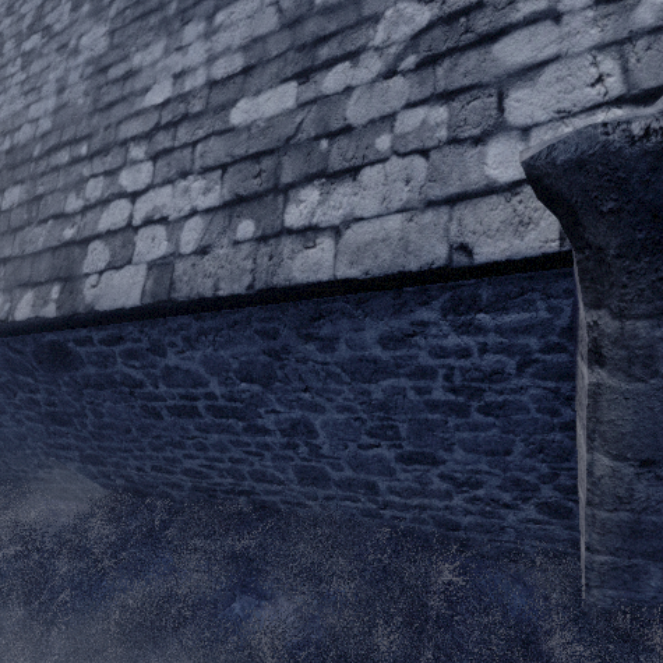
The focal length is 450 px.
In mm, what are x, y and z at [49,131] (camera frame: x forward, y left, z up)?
(4437, 2678, 1867)

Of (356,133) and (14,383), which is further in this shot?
(14,383)

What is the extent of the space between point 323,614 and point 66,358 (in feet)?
10.8

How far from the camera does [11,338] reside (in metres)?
4.45

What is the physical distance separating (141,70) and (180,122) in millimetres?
852

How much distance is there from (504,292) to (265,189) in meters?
1.62

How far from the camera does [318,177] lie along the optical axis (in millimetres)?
2807

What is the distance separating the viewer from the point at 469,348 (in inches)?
106

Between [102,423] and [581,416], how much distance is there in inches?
176

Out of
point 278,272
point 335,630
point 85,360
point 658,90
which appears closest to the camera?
point 658,90

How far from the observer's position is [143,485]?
5.13 m

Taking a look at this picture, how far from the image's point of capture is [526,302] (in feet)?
8.02

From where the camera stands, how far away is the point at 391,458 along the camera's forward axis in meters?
3.44

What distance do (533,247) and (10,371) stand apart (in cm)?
520

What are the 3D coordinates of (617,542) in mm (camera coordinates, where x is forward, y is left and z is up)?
(2529, -1686, -1248)

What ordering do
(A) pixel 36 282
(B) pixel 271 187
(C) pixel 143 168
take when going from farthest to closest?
1. (A) pixel 36 282
2. (C) pixel 143 168
3. (B) pixel 271 187

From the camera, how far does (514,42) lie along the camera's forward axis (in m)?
2.46

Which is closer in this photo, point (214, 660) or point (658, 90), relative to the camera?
point (658, 90)

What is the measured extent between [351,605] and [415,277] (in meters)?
2.80

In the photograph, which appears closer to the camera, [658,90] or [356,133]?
[658,90]

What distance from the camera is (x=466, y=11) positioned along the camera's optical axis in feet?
8.68

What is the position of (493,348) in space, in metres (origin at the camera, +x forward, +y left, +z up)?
(2.65, -0.96, -0.11)

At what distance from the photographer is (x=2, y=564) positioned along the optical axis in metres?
4.92
